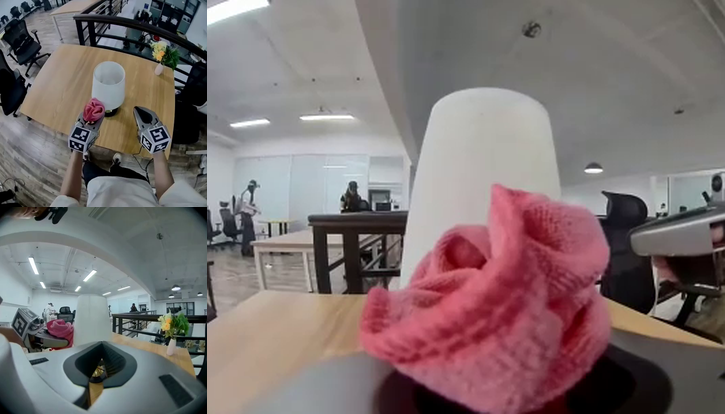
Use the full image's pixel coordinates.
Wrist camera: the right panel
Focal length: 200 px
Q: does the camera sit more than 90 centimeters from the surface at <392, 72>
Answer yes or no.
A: yes
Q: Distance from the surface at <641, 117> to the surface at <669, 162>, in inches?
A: ~52.3 inches
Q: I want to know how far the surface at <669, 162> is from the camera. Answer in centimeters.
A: ~327.2 centimeters
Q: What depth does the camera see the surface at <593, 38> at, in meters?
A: ~1.964 meters
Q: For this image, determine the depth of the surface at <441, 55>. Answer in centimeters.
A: ~283.4 centimeters
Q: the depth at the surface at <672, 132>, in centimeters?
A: ~294.8 centimeters
